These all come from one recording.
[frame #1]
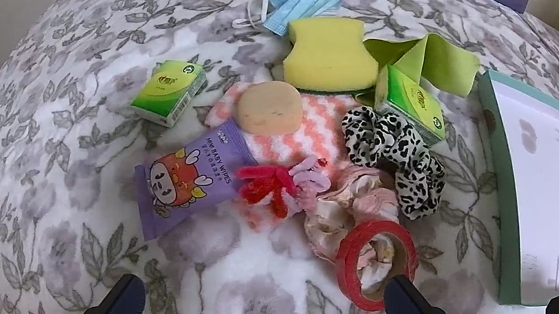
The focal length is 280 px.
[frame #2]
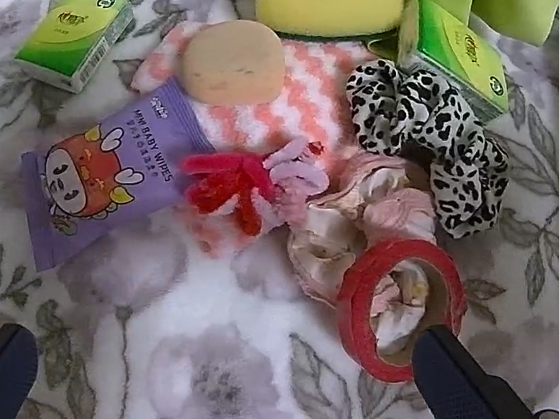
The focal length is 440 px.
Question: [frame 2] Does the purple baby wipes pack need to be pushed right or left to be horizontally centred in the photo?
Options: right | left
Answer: right

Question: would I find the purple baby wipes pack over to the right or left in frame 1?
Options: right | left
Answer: left

